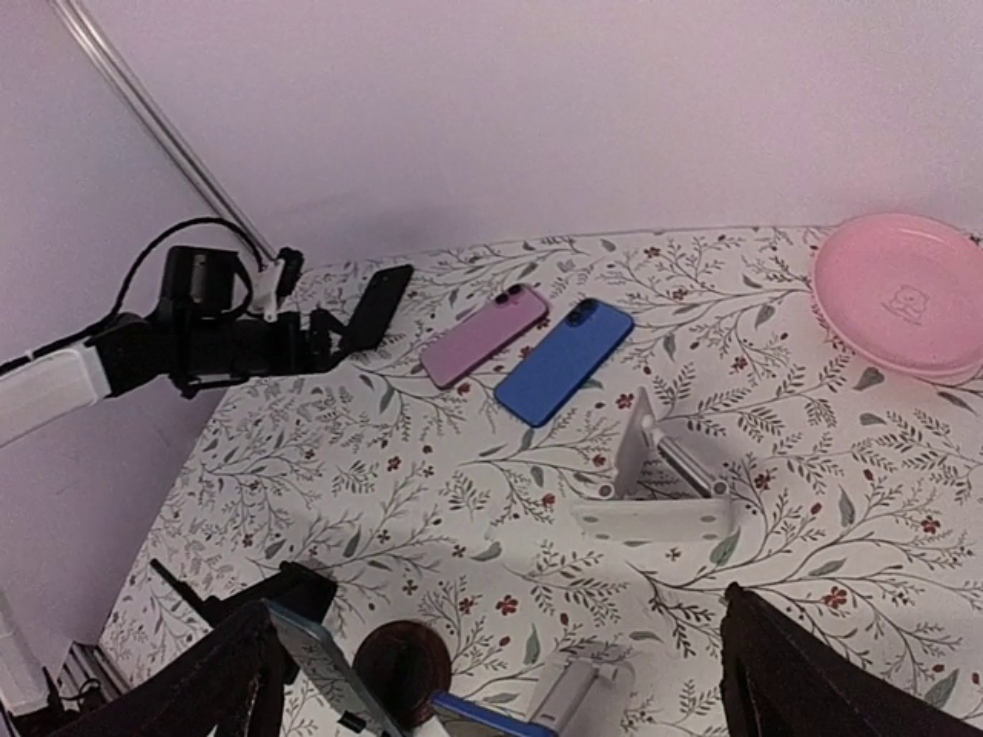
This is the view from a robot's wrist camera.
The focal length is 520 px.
### does the phone seen at [541, 384] fall within 20 cm of gripper tips
(yes/no)
no

